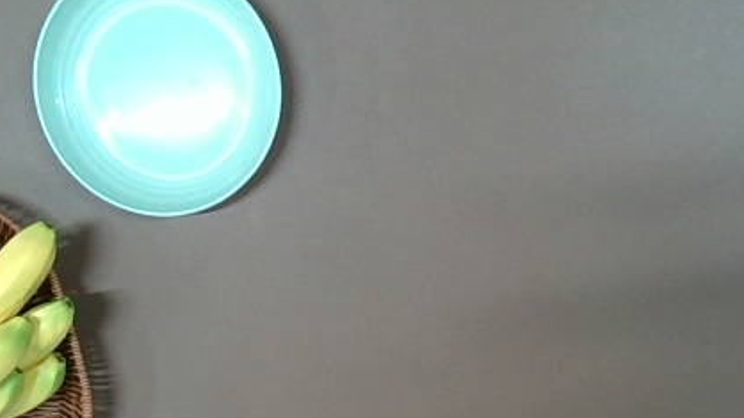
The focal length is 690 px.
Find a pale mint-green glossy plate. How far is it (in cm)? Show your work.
Location: (155, 57)
Edge pixels: (34, 86), (280, 86)
Size in the image = 280 - 34 = 246 px
True size ≈ 19.7 cm
Depth = focal length · true size / size in the image = 690 · 19.7 / 246 = 55.3 cm
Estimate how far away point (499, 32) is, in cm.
54.9
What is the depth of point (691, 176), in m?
0.57
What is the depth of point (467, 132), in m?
0.57
